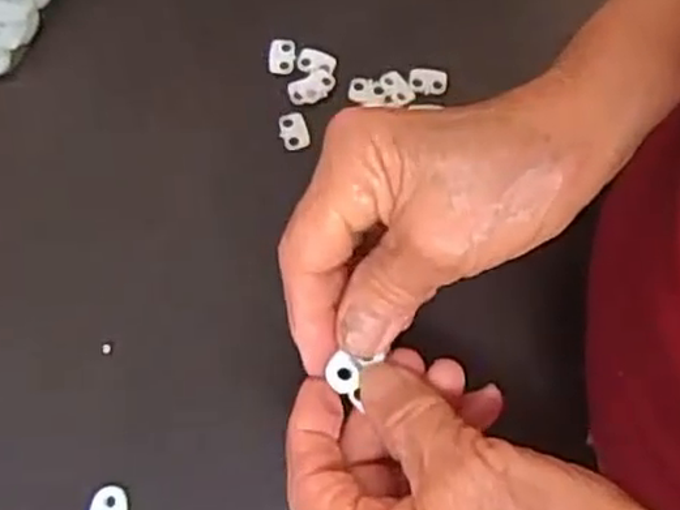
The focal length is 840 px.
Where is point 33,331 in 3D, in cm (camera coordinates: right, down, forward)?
(-14.1, 3.5, 38.6)

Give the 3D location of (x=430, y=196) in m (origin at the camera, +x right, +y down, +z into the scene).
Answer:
(0.027, -0.018, 0.252)

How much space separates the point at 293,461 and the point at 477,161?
0.365 ft

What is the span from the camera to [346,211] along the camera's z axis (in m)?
0.260

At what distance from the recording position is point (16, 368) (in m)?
0.381

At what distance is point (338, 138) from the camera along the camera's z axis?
0.835 ft

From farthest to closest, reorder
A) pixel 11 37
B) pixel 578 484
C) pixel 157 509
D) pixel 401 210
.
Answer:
pixel 11 37, pixel 157 509, pixel 401 210, pixel 578 484

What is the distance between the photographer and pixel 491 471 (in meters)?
0.236

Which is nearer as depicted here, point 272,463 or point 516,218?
point 516,218

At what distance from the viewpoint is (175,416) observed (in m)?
0.379

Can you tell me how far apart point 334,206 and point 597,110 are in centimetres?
8.4

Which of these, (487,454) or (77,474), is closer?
(487,454)

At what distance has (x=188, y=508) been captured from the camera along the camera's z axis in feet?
1.200

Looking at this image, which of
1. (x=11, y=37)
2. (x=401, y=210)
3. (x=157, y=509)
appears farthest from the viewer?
(x=11, y=37)

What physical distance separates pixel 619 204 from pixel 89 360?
239 mm

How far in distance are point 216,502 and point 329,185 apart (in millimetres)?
178

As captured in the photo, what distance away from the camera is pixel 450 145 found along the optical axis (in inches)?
9.87

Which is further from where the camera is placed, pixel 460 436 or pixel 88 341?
pixel 88 341

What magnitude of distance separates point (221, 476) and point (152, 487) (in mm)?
30

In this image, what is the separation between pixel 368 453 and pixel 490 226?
0.089 m

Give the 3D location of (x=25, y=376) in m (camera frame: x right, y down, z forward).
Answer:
(-0.142, 0.055, 0.379)

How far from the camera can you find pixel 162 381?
1.261 feet

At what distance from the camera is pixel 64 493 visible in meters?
0.364
